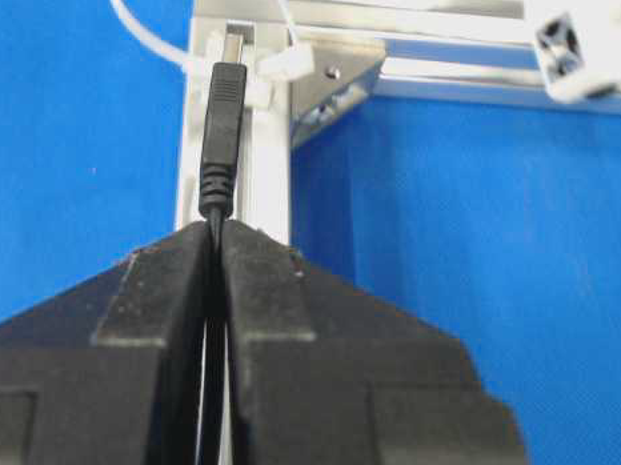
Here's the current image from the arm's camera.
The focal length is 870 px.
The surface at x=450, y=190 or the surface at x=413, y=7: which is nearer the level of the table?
surface at x=450, y=190
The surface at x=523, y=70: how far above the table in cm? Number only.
1.9
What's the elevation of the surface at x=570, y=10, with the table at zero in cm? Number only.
12.1
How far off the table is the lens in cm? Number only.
21.6
